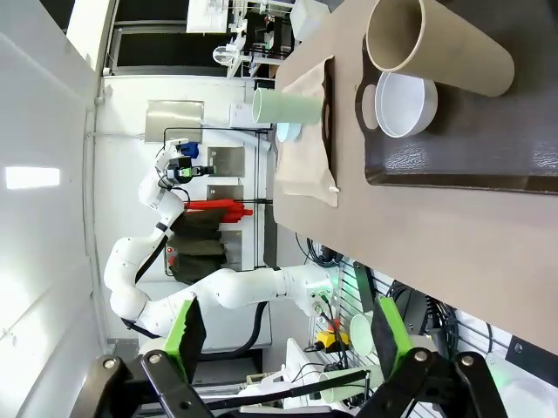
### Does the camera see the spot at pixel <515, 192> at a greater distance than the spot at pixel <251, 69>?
Nope.

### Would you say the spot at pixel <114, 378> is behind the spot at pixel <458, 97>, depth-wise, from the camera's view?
Nope.

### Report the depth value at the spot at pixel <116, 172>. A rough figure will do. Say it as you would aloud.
Three hundred seventy-eight centimetres.

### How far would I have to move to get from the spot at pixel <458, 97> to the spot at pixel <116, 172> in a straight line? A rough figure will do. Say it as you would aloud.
Four hundred twenty-three centimetres.

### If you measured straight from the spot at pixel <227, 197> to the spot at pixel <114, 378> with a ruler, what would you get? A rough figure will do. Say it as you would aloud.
Four hundred sixteen centimetres.

